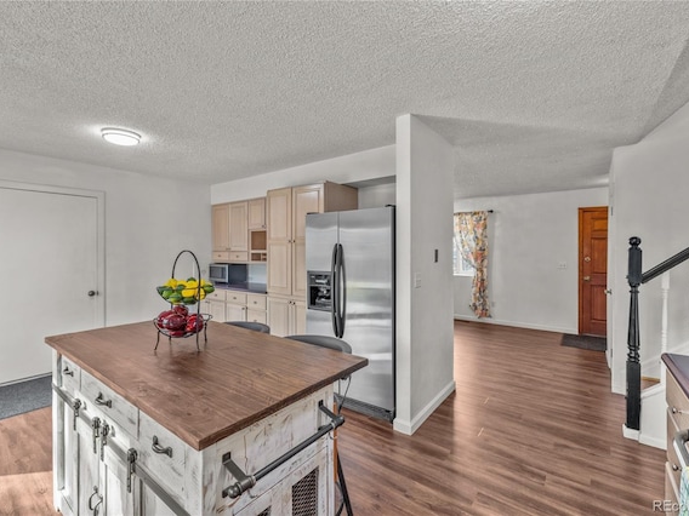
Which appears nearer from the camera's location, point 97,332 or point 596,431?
point 97,332

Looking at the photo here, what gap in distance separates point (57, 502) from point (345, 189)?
10.9 feet

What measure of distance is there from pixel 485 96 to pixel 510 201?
455cm

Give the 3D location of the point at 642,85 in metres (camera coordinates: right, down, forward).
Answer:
(1.87, -1.08, 2.14)

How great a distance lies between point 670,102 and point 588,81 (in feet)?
3.70

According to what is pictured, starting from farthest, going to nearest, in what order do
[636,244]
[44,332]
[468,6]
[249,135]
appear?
1. [44,332]
2. [249,135]
3. [636,244]
4. [468,6]

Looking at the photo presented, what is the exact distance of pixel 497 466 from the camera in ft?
7.27

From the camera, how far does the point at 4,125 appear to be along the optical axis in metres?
2.82

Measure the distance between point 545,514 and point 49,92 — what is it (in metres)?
3.92

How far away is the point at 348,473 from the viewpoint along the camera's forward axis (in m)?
2.17

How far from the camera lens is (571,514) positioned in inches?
71.5

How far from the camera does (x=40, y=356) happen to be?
3.79 m

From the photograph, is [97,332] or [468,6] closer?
[468,6]

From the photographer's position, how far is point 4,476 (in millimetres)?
2149

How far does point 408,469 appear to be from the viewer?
2203mm

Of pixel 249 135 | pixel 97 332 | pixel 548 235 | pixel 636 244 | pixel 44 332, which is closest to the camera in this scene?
pixel 97 332

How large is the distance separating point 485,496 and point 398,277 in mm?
1479

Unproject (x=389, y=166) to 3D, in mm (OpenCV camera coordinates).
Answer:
(454, -920, 3406)

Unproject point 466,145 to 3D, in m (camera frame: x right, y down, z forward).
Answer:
(1.22, -1.13, 3.41)

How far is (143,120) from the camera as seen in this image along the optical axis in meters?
2.72

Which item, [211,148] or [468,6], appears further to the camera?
[211,148]

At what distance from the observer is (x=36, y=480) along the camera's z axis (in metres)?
2.12

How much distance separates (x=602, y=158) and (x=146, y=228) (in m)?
5.73
